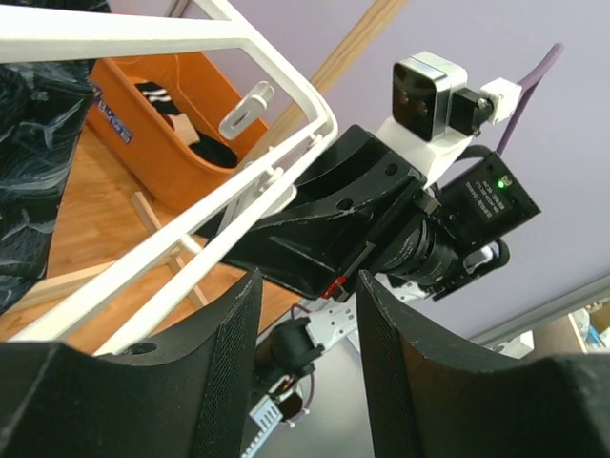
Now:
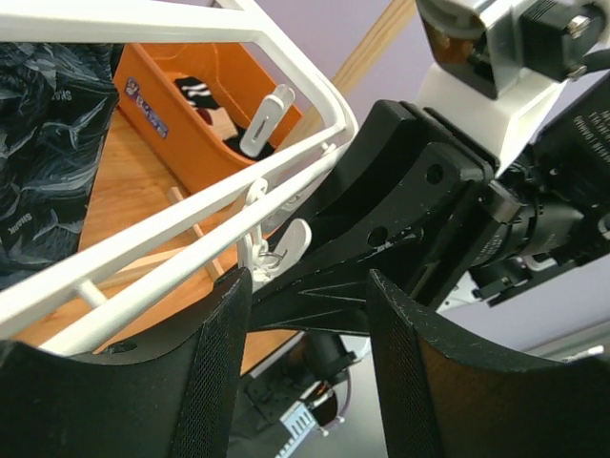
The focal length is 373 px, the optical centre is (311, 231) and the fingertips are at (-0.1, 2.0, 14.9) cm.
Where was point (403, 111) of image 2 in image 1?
[370, 134]
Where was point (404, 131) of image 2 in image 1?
[369, 147]
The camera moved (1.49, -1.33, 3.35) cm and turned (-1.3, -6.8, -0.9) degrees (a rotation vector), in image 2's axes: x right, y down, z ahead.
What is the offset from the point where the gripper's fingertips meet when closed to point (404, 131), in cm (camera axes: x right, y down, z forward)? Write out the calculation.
Match in image 1: (369, 147)
Lens distortion: small
Without the rotation = (369, 147) rotated by (1.3, 6.8, 0.9) degrees = (417, 137)
Shift in x = 417 - 404 = 13 px
Pixels from centre = 417 - 311 = 106 px
Depth = (focal length * move right - pixels from centre * move ahead) / shift = (373 * 1.49 - 106 * 3.35) / 13 = (555.77 - 355.1) / 13 = 200.67 / 13 = 15.4 cm
Right of the camera = (x - centre x) * depth / focal length = (404 - 311) * 15.4 / 373 = 3.8 cm
Down from the camera = (y - centre y) * depth / focal length = (131 - 231) * 15.4 / 373 = -4.1 cm
Offset = (right, down, depth) - fingertips = (3.8, -4.1, 15.4) - (-0.1, 2.0, 14.9) = (3.9, -6.1, 0.5) cm
Between the fingers? no
